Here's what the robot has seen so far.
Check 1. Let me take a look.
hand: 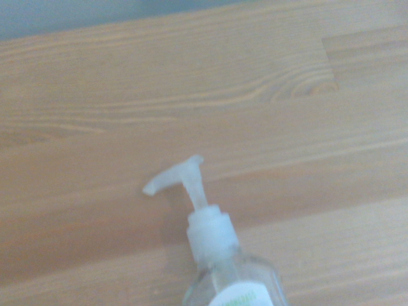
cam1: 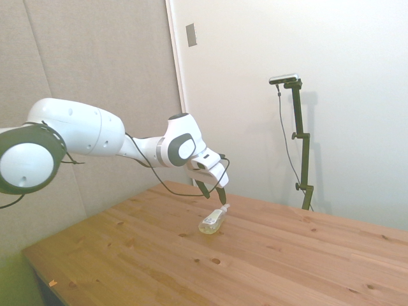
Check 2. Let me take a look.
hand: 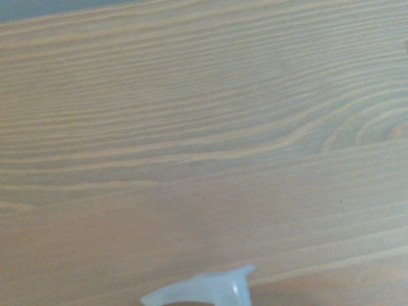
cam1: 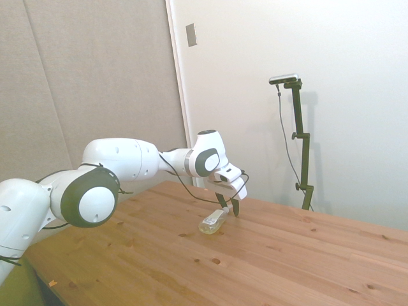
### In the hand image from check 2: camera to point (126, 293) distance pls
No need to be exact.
14 cm from the camera.

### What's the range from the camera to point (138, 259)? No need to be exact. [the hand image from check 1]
Maybe 23 cm.

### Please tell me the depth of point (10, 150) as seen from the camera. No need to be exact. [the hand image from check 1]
The camera is 25 cm from point (10, 150).

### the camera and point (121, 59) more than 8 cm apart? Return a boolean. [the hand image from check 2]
True

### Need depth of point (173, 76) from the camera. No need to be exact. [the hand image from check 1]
Around 27 cm.

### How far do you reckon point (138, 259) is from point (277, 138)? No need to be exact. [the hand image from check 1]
Looks like 12 cm.

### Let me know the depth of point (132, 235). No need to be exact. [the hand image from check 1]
24 cm.

